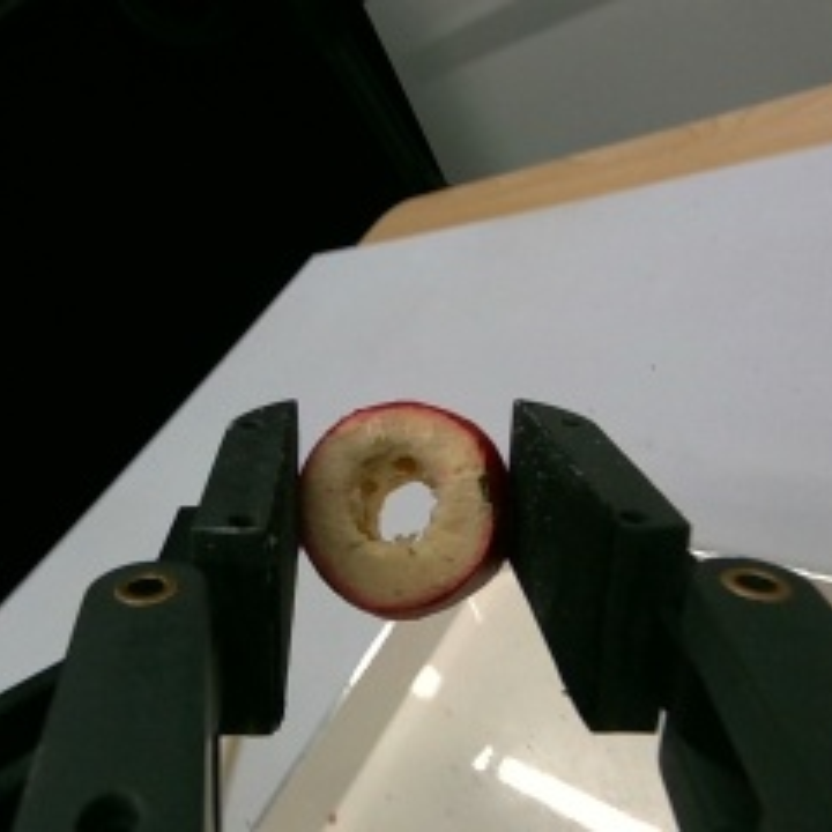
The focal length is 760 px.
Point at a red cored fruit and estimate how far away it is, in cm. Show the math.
Pixel: (400, 442)
Edges: (403, 403), (403, 618)
Span in the image = 618 - 403 = 215 px
Physical span ≈ 2.6 cm
Distance from the camera = focal length × physical span / span in the image = 760 × 2.6 / 215 = 9.2 cm
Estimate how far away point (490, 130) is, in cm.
160.4
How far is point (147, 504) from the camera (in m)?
0.478
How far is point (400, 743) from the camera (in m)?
0.232
